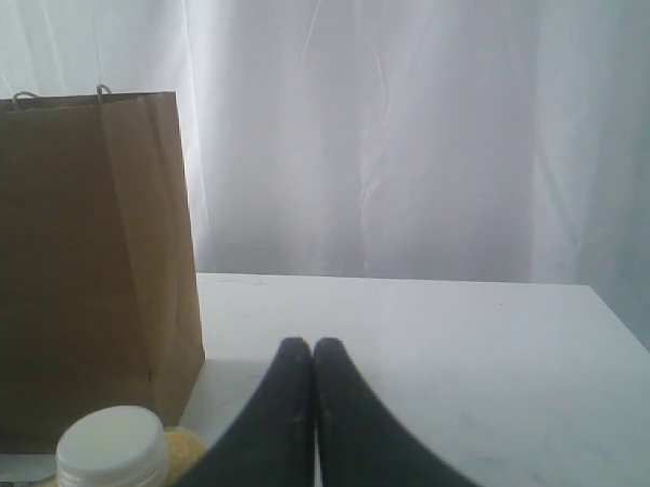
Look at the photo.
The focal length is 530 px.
[request] Where does the bag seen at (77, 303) sit laterally compared with the fingertips?
A. 15.7 cm left B. 15.7 cm right
[reply] A
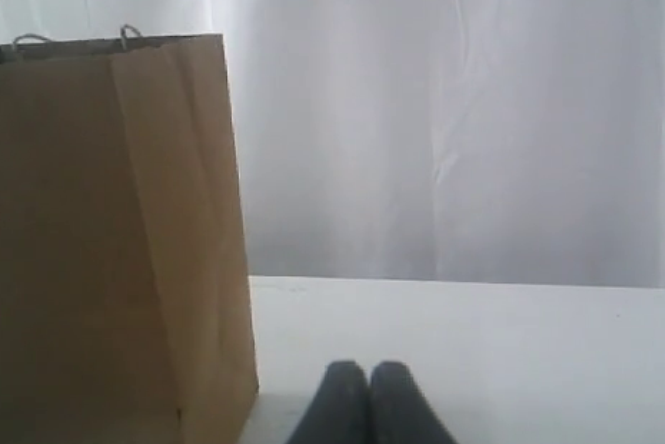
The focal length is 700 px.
[request] Where does the bag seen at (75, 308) sit laterally compared with the fingertips?
A. 14.8 cm right B. 14.8 cm left
[reply] B
